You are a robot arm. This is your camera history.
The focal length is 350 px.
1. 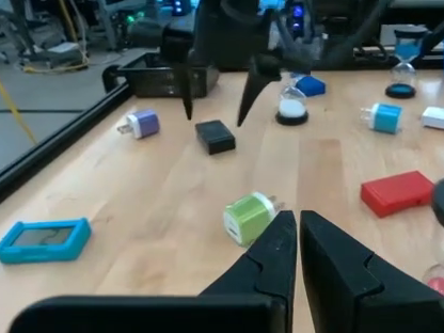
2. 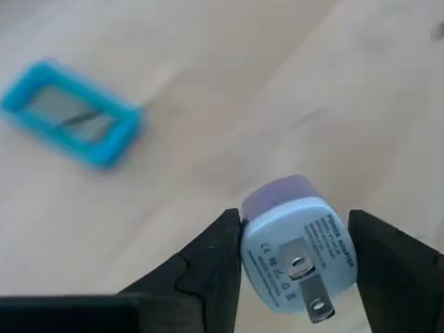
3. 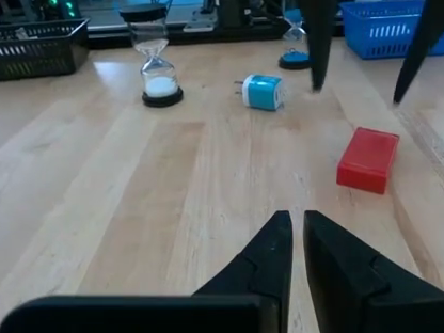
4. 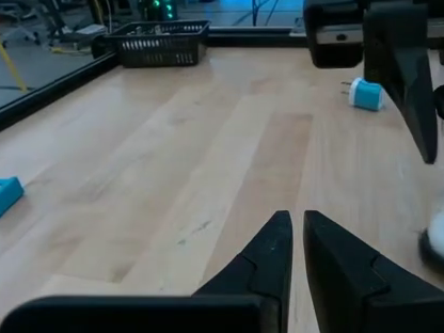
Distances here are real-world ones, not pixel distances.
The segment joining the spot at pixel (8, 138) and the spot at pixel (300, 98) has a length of 34 centimetres.
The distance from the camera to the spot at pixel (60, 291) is 22 centimetres.
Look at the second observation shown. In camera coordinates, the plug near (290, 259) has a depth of 9 centimetres.
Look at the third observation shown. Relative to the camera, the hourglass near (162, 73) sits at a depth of 38 centimetres.
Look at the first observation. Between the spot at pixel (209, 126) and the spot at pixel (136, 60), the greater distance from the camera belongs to the spot at pixel (136, 60).
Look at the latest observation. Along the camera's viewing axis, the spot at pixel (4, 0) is 392 centimetres out.
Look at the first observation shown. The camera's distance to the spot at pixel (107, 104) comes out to 56 centimetres.
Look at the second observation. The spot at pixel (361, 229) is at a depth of 9 centimetres.
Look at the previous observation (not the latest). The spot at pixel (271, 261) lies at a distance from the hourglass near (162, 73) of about 34 centimetres.
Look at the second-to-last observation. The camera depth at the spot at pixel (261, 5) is 58 centimetres.
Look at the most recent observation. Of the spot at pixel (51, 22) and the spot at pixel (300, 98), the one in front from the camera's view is the spot at pixel (300, 98).
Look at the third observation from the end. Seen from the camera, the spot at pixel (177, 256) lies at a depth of 8 centimetres.
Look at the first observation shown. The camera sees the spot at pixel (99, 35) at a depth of 436 centimetres.
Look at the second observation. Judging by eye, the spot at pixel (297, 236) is 9 centimetres from the camera.
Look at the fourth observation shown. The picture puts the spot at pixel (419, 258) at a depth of 20 centimetres.
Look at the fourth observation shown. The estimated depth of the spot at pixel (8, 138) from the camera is 41 centimetres.
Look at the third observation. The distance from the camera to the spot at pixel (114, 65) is 52 centimetres.
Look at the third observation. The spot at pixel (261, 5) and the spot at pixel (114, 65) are 26 centimetres apart.
